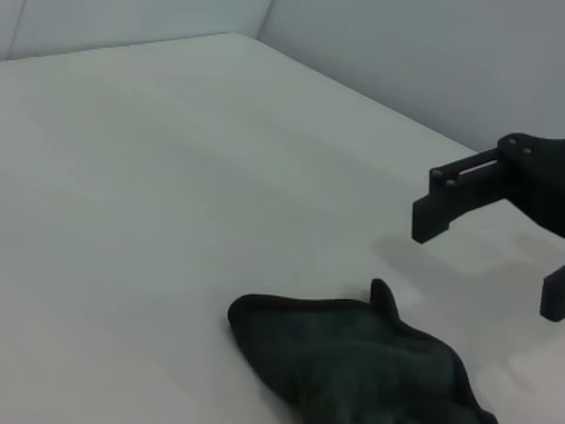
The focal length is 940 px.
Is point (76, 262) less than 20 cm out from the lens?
No
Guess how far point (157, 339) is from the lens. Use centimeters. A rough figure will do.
41
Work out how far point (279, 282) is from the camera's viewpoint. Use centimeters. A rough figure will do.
50
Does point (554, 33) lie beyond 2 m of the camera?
No
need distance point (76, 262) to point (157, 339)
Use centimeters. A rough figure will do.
6
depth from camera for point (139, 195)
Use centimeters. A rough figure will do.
52
